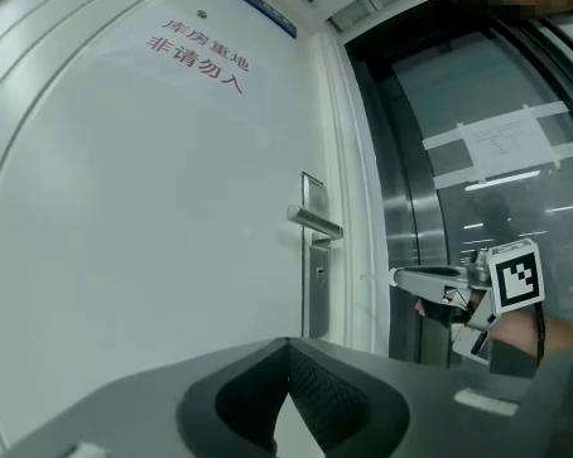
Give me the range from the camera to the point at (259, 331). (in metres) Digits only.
0.25
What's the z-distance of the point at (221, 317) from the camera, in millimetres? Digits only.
215
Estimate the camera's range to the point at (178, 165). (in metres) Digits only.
0.21
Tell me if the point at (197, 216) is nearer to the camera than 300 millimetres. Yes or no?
yes
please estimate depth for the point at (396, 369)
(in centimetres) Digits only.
6
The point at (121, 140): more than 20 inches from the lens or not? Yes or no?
no
